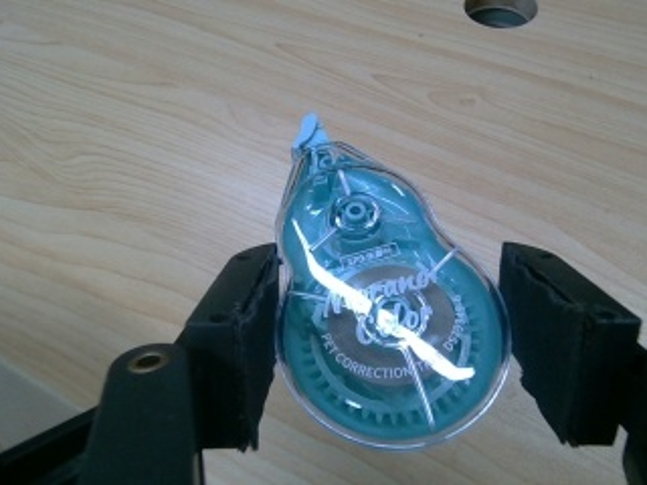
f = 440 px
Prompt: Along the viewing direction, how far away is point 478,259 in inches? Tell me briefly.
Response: 8.1 inches from the camera.

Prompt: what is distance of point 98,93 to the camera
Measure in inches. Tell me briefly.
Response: About 11.8 inches from the camera.

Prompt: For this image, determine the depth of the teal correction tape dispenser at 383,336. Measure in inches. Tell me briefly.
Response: Roughly 3.1 inches.

